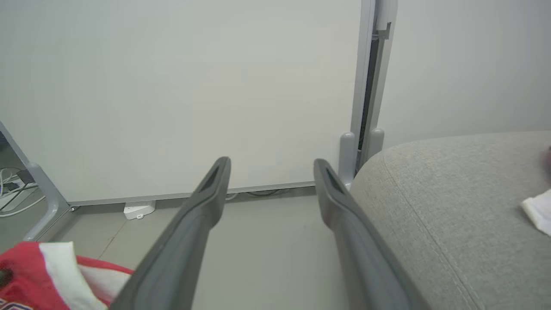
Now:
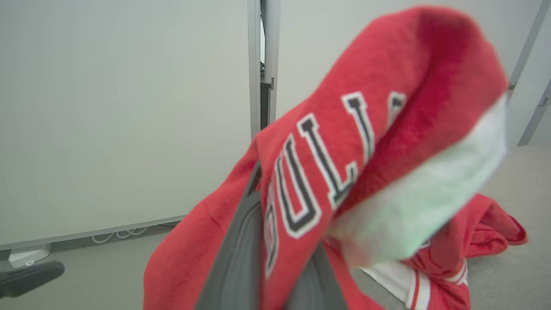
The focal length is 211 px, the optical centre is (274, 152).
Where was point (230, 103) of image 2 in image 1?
[334, 59]
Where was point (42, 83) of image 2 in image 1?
[149, 42]
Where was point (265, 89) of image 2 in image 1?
[376, 40]
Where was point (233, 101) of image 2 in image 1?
[337, 55]
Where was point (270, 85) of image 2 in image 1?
[384, 33]
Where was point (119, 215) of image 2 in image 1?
hidden
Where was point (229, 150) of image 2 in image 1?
[326, 116]
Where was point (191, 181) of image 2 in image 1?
[282, 149]
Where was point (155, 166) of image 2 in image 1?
[248, 132]
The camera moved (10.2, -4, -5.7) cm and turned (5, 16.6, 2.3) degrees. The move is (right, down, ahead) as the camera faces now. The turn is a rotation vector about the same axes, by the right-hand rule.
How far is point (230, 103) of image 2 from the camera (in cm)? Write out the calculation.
Same point in image 1: (334, 59)
Lens distortion: small
With the camera's turn undone = (334, 59) rotated by (-5, -16.6, -2.3) degrees = (267, 82)
Disparity in x = 267 - 230 = 37 px
Pixels from centre = 267 - 274 = -7 px
Depth = (focal length × move right - pixels from centre × move ahead) / disparity = (211 × 10.2 - (-7) × (-5.7)) / 37 = (2152.2 - 39.9) / 37 = 2112.3 / 37 = 57.1 cm
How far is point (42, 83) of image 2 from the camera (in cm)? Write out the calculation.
Same point in image 1: (149, 42)
Lens distortion: too large to triangulate
Depth ≈ 42.6 cm
